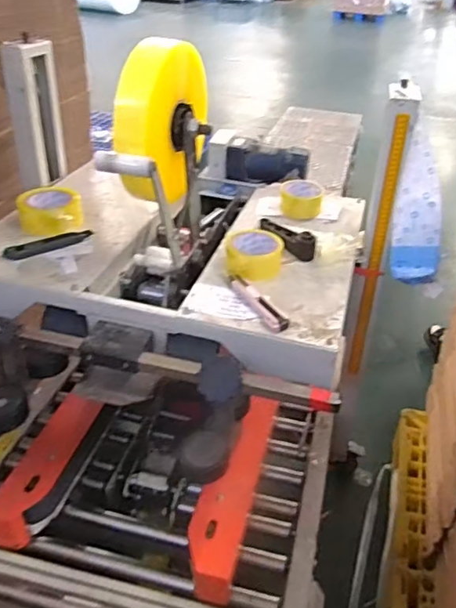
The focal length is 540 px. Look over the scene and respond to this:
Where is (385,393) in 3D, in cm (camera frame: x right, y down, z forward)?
(66.5, 37.3, 225.6)

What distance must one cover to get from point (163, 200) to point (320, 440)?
70.6 cm

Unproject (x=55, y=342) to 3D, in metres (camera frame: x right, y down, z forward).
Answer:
(-0.264, 0.057, 0.863)

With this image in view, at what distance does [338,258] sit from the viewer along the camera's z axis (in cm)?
96.3

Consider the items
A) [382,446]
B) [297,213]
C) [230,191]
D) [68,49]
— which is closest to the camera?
[297,213]

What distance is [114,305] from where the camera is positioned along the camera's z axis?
878mm

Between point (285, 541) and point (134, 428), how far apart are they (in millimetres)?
415

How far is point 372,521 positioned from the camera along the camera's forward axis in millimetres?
1610

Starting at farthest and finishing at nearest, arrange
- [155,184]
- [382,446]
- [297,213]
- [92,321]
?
[382,446] → [297,213] → [92,321] → [155,184]

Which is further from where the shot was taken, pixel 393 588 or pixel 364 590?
pixel 364 590

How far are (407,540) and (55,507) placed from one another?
2.884 feet

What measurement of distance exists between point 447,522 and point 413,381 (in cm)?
97.5

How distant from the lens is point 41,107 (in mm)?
1127

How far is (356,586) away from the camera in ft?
4.90

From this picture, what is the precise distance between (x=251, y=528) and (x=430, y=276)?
58.5cm

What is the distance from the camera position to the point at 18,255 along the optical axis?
3.126ft

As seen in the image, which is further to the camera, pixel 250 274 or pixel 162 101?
pixel 250 274

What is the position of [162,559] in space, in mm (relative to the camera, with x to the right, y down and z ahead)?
(-145, 578, 1309)

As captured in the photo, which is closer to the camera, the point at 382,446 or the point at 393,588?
the point at 393,588

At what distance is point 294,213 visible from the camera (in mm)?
1116

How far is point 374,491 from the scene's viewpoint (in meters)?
1.68

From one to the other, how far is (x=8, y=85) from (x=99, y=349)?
60.7 cm

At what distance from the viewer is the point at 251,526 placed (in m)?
1.06
